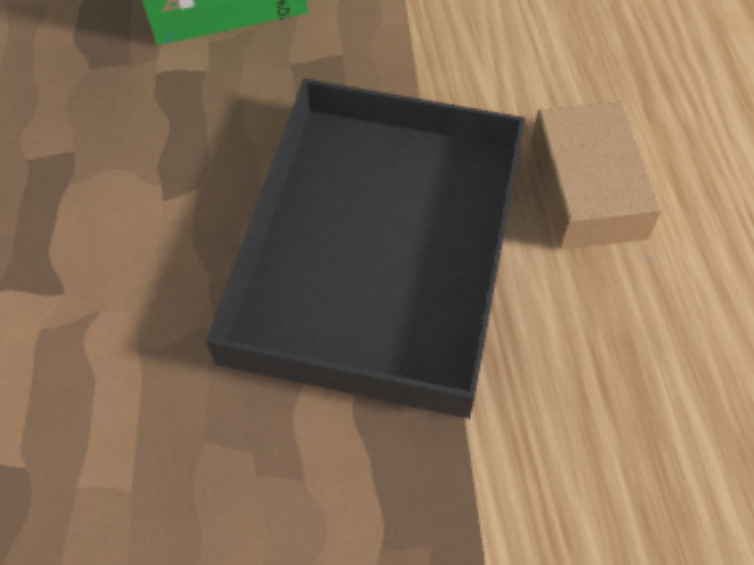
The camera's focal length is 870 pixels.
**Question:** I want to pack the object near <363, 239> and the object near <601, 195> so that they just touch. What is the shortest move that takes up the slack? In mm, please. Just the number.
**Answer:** 5

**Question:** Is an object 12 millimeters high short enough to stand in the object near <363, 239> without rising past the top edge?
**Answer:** yes

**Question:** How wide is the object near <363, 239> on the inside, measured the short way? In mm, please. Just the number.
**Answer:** 84

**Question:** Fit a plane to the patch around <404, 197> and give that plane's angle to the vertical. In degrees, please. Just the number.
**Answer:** 90

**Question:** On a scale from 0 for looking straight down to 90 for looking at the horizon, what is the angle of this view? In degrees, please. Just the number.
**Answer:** 28

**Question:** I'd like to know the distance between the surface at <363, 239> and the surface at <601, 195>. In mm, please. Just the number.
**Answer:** 88

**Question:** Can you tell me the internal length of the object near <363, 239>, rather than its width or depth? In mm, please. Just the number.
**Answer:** 110

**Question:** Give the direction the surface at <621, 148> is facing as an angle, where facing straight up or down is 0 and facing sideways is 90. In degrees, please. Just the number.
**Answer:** 0

